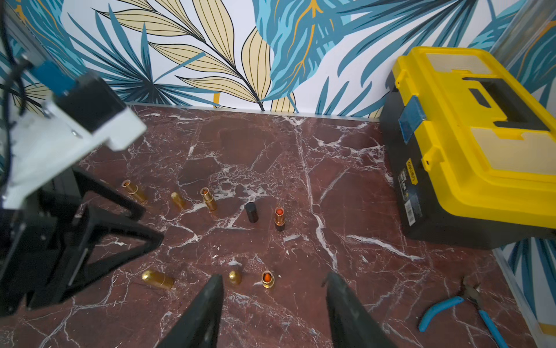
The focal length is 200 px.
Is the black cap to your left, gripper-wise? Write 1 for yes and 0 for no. 1
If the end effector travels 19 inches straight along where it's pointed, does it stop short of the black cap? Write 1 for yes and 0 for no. 0
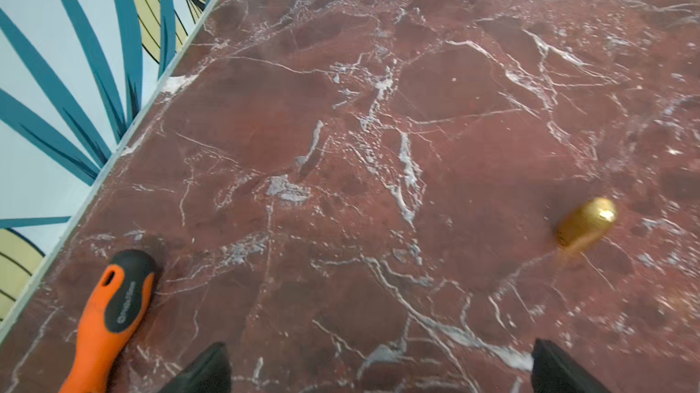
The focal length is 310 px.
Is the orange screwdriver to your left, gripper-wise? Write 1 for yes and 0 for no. 1
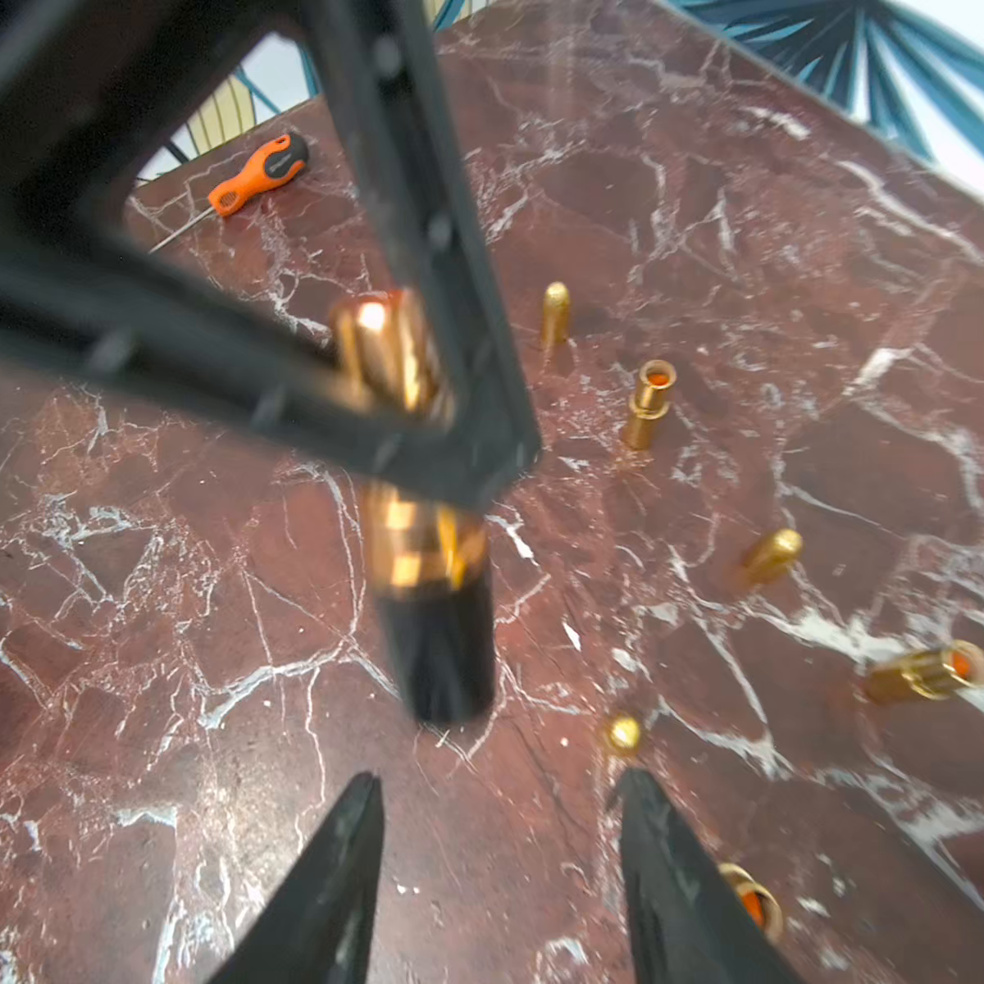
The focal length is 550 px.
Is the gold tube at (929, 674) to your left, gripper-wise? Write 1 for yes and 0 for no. 0
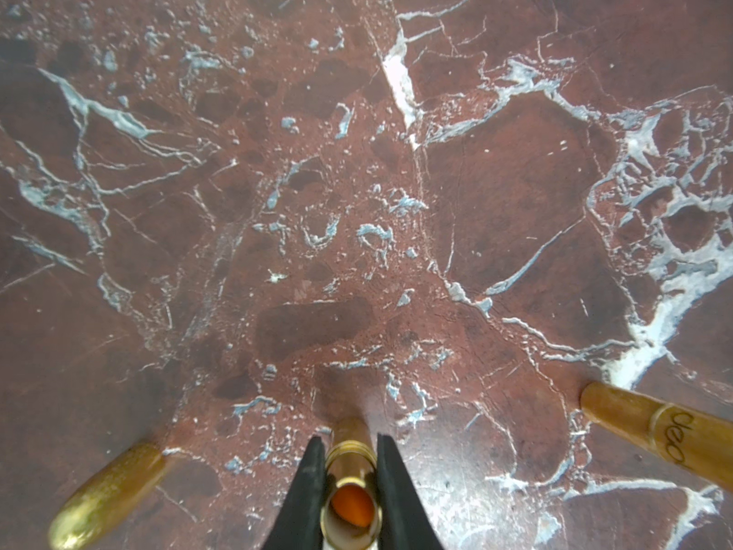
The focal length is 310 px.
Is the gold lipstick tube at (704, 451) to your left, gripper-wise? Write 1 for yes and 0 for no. 0
